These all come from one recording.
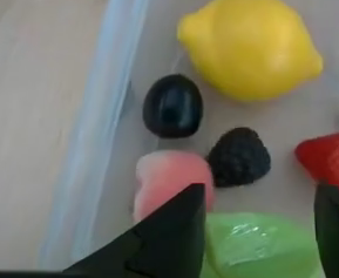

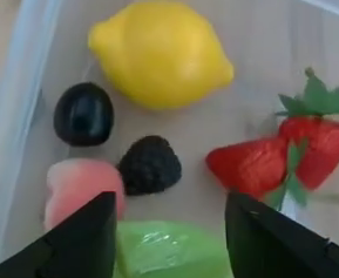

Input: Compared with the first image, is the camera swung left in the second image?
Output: No
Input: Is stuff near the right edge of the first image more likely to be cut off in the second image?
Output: No
